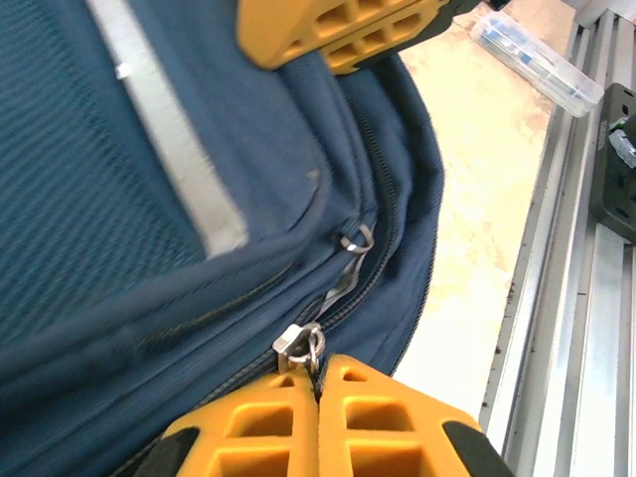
Input: Check if the spot at pixel column 249, row 303 is closer to camera than the spot at pixel column 450, row 257. Answer yes or no.
Output: Yes.
Input: Let me know the depth of the spot at pixel column 185, row 409. Answer in cm. Number only.
Output: 7.6
Input: What's the 3D distance the spot at pixel column 185, row 409 to the spot at pixel column 382, row 406? Answer in cm. Number only.
Output: 3.8
Input: Which of the spot at pixel column 547, row 236 or the spot at pixel column 558, row 334 is the shorter distance from the camera?
Output: spot at pixel column 558, row 334
Input: How far away from the viewer does the spot at pixel column 531, row 81 sit? Answer in cm. Number only.
Output: 34.8
Input: What distance separates the spot at pixel column 382, row 406 from the camera? Answer in cm. Number only.
Output: 7.1
Input: What's the 3D distance the spot at pixel column 547, row 236 to the spot at pixel column 249, row 303? Answer in cm. Number only.
Output: 25.1
